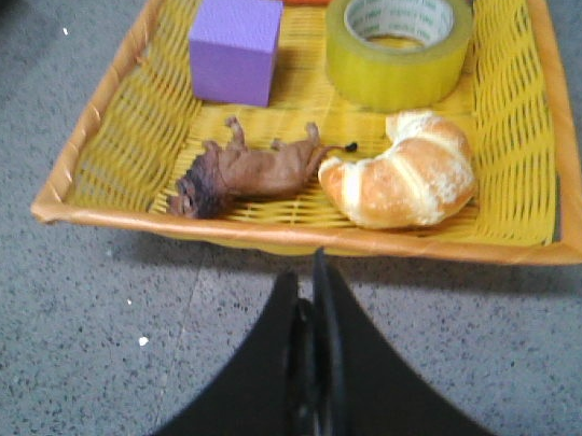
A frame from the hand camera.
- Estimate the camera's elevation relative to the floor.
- 29.7 cm
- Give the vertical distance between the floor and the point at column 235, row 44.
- 6.8 cm
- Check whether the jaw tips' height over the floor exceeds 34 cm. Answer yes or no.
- no
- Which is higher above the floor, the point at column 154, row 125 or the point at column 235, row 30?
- the point at column 235, row 30
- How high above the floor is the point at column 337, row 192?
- 4.1 cm
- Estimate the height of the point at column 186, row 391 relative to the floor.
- 0.0 cm
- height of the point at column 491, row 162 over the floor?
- 2.1 cm
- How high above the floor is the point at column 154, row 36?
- 5.0 cm
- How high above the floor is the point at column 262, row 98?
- 1.9 cm
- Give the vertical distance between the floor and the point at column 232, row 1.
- 7.1 cm
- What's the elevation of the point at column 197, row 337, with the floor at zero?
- 0.0 cm
